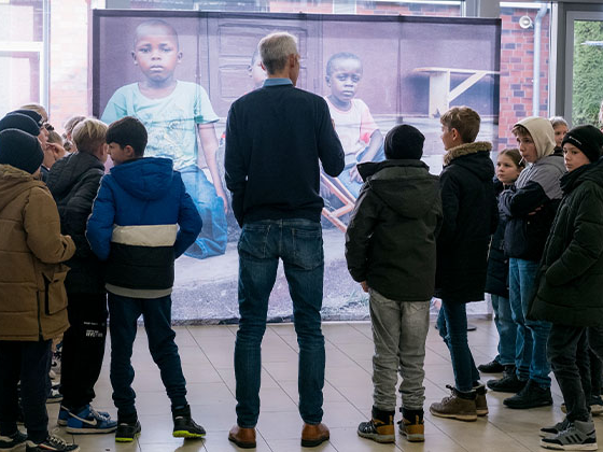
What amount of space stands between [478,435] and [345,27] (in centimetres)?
379

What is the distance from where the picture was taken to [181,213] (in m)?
4.36

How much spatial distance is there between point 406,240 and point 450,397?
1.00 metres

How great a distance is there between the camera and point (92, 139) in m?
4.43

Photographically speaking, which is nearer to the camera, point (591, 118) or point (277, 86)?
point (277, 86)

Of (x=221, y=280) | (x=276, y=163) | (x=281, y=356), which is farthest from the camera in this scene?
(x=221, y=280)

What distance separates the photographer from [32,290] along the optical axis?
12.8 ft

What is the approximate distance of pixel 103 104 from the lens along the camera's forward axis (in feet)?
23.2

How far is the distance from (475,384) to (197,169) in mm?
3108

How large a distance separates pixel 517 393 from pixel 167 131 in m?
3.25

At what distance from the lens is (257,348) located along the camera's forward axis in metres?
4.28

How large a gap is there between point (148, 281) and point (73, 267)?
37 cm

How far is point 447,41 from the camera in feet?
24.7

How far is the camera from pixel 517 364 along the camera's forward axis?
5.36 m

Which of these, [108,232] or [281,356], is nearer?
[108,232]

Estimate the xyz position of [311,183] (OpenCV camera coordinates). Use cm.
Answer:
(4, -18, 422)

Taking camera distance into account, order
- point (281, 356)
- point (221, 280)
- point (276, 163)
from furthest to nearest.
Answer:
point (221, 280) → point (281, 356) → point (276, 163)

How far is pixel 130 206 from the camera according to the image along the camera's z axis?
4.22 meters

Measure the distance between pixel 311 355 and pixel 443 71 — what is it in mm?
3845

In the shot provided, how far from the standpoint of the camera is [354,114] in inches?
292

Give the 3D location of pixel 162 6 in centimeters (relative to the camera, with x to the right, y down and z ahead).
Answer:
(-104, -164, 732)

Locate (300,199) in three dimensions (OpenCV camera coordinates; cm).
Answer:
(0, -11, 417)

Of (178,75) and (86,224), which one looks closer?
(86,224)
